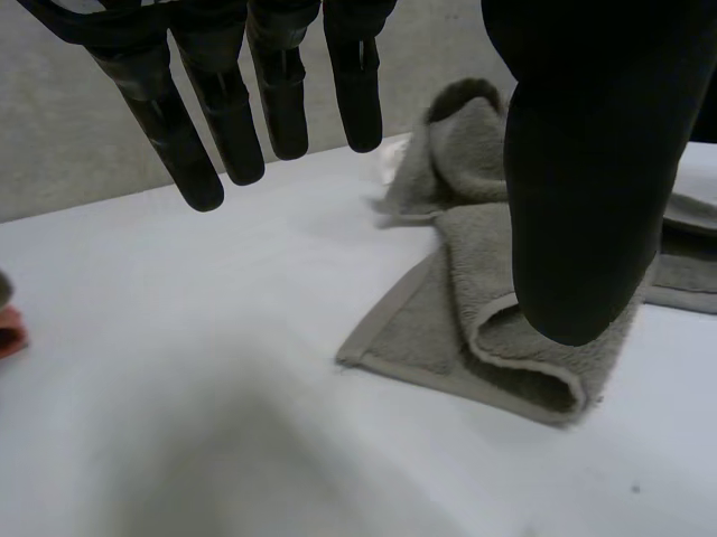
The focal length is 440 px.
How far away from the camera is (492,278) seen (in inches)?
10.46

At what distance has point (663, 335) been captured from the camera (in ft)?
0.826

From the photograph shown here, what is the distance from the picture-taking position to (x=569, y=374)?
19.5 cm

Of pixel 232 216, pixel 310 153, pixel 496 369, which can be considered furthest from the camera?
pixel 310 153

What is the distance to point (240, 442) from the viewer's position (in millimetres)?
205

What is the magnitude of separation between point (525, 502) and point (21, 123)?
0.680 m

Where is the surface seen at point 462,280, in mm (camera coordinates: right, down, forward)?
(63, 5, 272)

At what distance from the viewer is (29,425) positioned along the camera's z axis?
0.742ft

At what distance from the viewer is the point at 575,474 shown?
0.176 metres

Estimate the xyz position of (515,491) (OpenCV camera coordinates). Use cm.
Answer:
(6.1, 8.6, 17.1)

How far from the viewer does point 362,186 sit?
0.574 meters

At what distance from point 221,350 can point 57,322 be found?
0.476ft

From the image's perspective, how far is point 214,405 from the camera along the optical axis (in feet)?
0.752

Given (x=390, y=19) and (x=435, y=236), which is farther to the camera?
(x=390, y=19)

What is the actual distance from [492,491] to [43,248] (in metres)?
0.506

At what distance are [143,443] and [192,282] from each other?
17.4 cm

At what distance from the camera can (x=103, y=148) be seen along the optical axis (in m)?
0.611

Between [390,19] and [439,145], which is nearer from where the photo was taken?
[439,145]

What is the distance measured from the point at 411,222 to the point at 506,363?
0.246 metres

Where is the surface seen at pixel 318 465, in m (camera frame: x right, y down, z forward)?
(-0.018, 0.084, 0.190)

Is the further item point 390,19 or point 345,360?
point 390,19

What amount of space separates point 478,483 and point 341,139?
29.17 inches

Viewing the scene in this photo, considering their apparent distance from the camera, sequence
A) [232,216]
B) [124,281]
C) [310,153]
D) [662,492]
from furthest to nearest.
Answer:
[310,153], [232,216], [124,281], [662,492]
